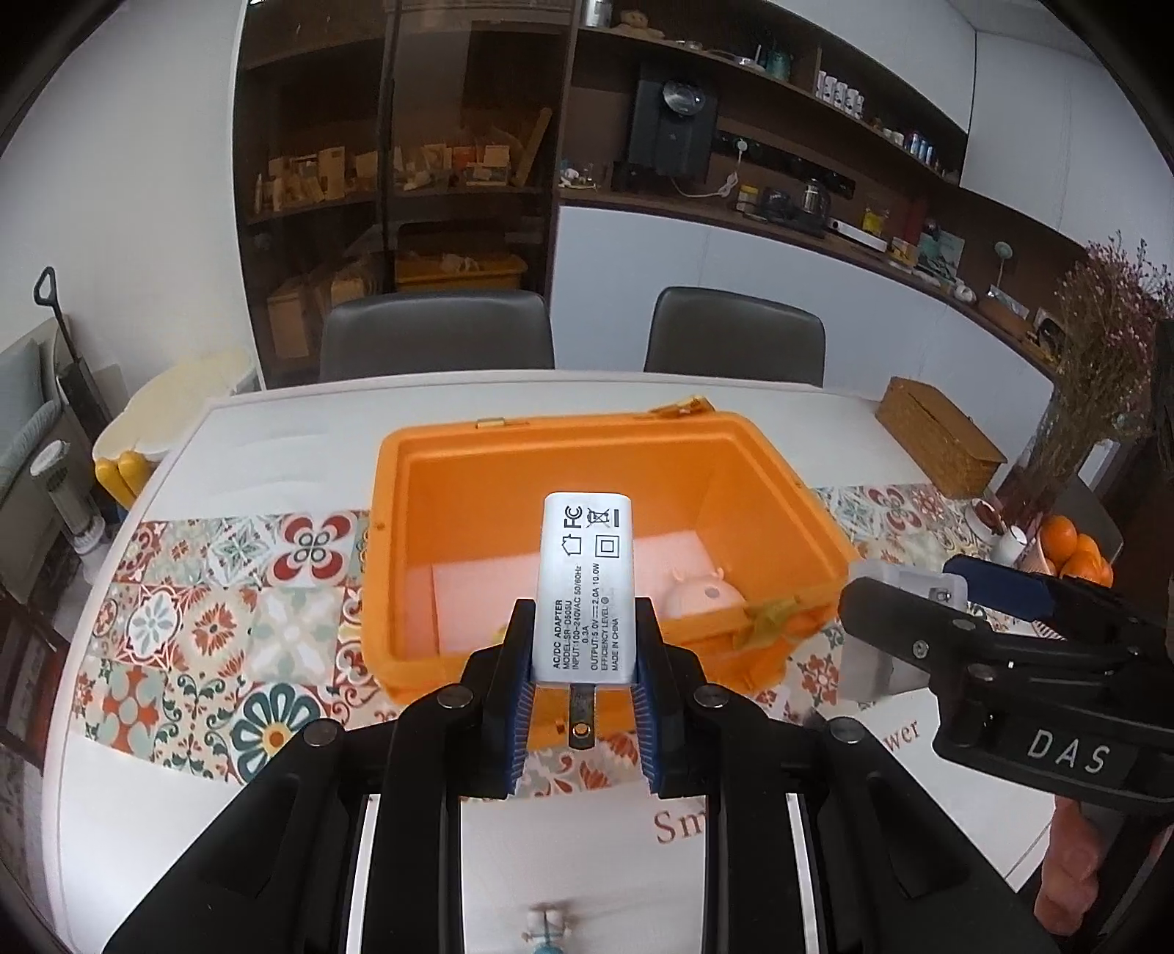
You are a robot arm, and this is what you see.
The estimated distance from the adapter @ (585,621) to the orange box @ (458,492) is 26 centimeters.
Width-wise, the adapter comes in at 2 centimeters.
From the look of it, the orange box @ (458,492) is 33 centimeters from the camera.
